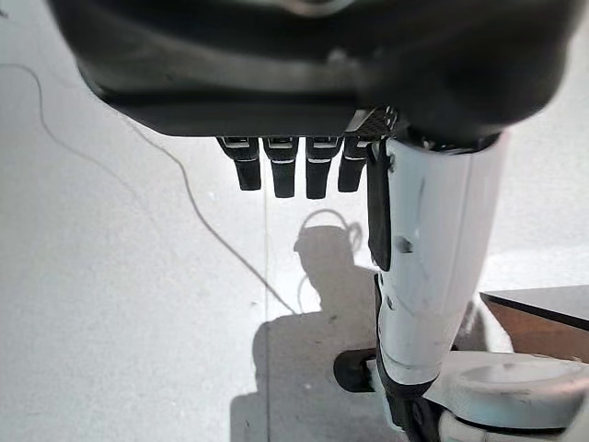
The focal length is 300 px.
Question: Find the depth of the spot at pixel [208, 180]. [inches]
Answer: 23.0in

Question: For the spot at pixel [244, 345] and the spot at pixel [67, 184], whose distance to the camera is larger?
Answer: the spot at pixel [67, 184]

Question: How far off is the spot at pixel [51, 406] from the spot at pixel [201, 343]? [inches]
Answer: 11.1in

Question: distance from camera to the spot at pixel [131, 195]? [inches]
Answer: 23.6in

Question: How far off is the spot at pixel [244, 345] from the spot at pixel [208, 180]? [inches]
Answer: 12.3in

